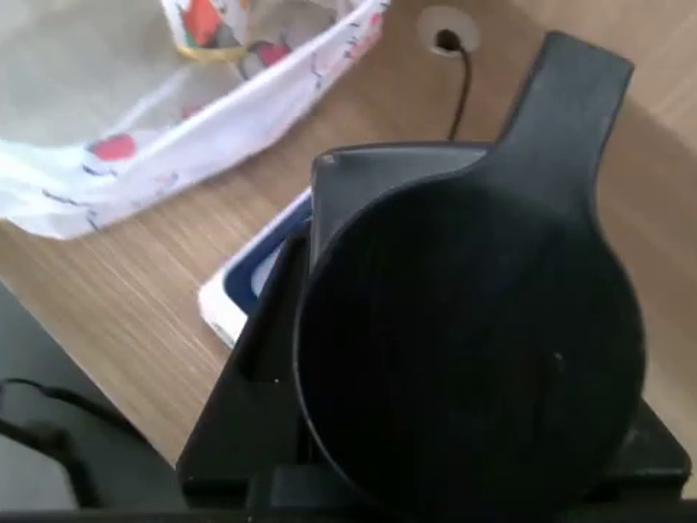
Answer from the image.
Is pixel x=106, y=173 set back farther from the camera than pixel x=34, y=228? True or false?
false

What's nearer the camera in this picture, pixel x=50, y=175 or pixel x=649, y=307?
pixel x=50, y=175

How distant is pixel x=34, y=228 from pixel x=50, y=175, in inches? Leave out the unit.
3.0

